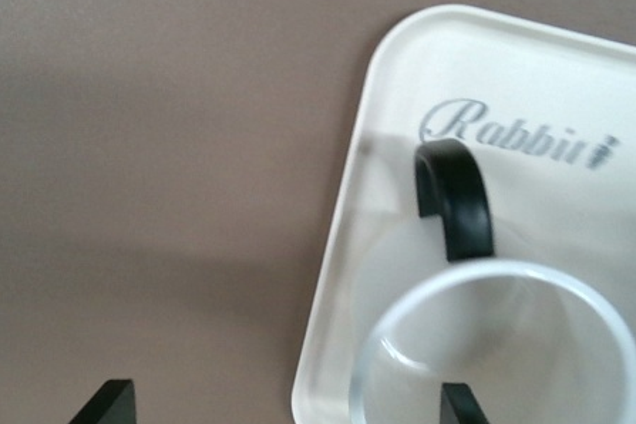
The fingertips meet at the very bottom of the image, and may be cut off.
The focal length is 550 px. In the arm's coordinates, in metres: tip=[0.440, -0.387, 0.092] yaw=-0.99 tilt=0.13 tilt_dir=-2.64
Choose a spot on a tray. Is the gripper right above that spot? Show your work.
Tray: pixel (622, 154)
Going straight down, the gripper lands at: (302, 290)
Offset right in the picture ≈ 0.143 m
Offset up in the picture ≈ 0.064 m
Picture right, in the arm's axes = (cos(yaw), sin(yaw)) = (cos(-0.99), sin(-0.99)) = (0.549, -0.836)
Picture up, in the arm's axes = (-sin(yaw), cos(yaw)) = (0.836, 0.549)
Move = offset right × picture right + offset up × picture up = 0.143 × (0.549, -0.836) + 0.064 × (0.836, 0.549) = (0.132, -0.084) m
New position = tip + move = (0.440, -0.387) + (0.132, -0.084) = (0.572, -0.471) m
Length of the move = √(0.132² + (-0.084)²) = 0.156 m
Lined up (within 0.02 m)? 0.156 ≥ 0.02, so no
